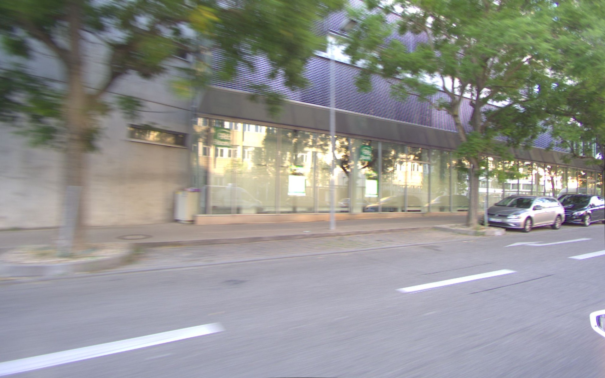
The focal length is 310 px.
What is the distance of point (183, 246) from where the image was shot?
7.92m

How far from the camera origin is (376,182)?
58.6 ft

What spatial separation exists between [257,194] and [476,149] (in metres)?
8.67

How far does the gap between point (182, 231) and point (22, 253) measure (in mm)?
3730

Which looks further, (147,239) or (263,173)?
(263,173)

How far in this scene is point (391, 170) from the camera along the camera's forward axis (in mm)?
16893

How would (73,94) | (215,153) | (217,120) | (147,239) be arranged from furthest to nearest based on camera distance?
1. (215,153)
2. (217,120)
3. (147,239)
4. (73,94)

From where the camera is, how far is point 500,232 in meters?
11.8

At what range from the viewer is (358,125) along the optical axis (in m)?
13.7

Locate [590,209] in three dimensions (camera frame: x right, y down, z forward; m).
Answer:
(14.90, 0.92, 16.18)

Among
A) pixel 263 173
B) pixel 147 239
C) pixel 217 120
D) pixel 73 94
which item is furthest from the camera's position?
pixel 263 173

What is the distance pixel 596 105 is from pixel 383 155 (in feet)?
29.3

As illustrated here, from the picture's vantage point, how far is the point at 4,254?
18.3ft

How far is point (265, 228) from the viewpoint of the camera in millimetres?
10358

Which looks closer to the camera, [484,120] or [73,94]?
[73,94]

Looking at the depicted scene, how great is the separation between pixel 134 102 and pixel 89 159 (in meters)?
5.01

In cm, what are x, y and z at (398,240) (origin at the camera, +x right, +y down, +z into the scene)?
(288, 147, 956)

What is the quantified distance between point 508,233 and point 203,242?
1098 centimetres

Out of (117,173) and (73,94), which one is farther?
(117,173)

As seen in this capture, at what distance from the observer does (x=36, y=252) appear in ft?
18.4

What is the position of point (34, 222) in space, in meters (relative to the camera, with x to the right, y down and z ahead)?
(-7.54, 0.84, 8.64)

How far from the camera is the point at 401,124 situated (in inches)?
549

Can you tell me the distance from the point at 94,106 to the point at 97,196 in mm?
4622
